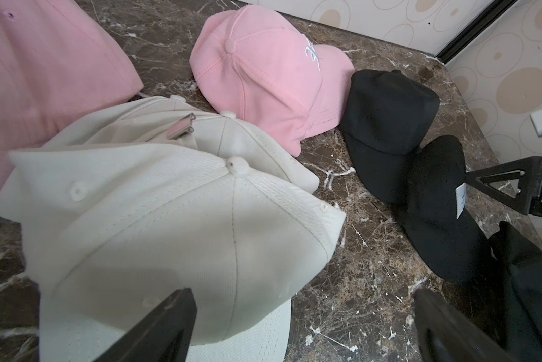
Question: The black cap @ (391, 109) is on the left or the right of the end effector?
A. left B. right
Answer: B. right

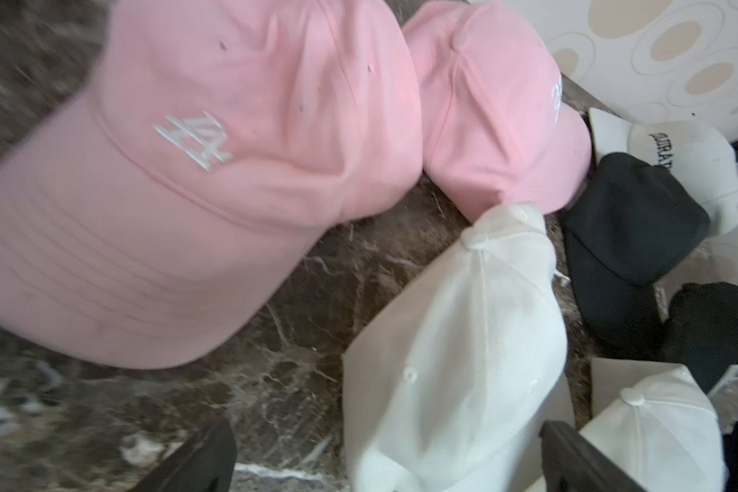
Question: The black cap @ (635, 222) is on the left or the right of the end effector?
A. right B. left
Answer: A. right

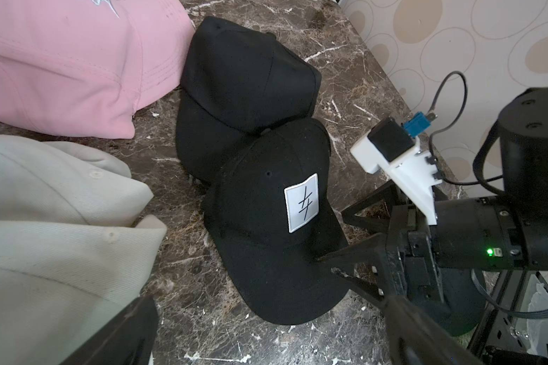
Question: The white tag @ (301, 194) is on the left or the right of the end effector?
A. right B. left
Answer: A. right

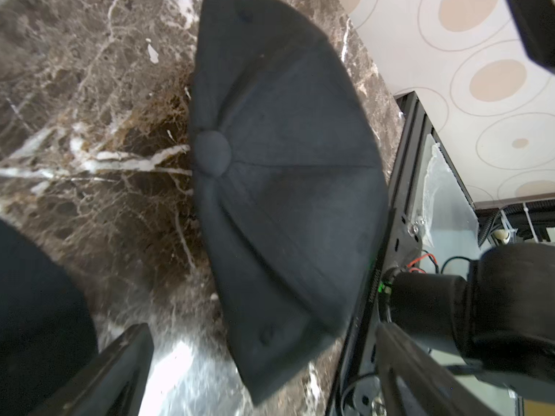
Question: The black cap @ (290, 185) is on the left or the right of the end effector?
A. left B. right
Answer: B. right

